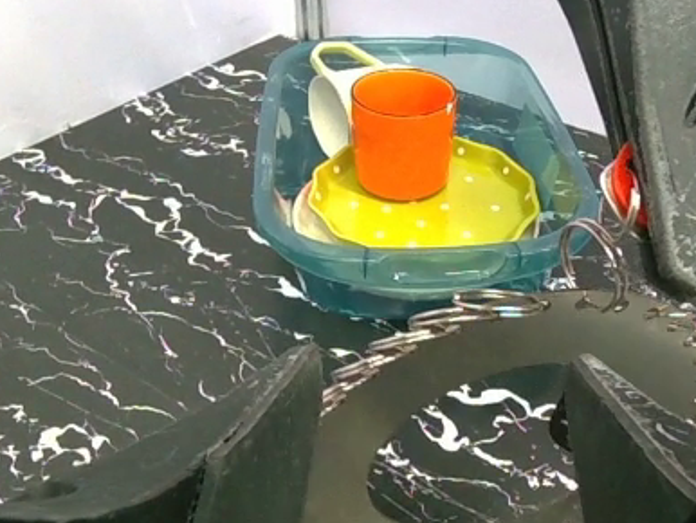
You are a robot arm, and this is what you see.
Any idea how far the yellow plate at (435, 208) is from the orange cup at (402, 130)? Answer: Around 78 mm.
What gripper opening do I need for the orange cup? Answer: Around 85 mm.
